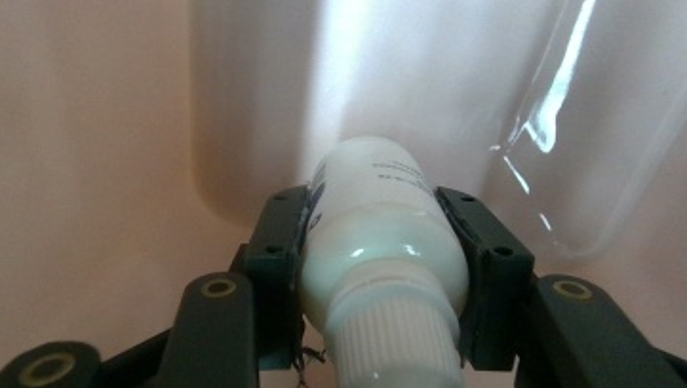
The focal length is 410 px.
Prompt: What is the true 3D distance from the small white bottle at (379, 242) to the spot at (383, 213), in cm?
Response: 0.5 centimeters.

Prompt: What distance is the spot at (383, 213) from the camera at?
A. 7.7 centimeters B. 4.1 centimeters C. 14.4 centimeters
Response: A

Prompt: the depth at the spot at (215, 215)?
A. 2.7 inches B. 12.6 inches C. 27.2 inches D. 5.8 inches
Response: D

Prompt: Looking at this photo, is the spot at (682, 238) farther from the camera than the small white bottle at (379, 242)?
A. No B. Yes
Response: B

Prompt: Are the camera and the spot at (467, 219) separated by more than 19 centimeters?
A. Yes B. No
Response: B

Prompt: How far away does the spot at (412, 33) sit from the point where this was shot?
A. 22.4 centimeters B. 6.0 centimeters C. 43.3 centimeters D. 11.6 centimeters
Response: D

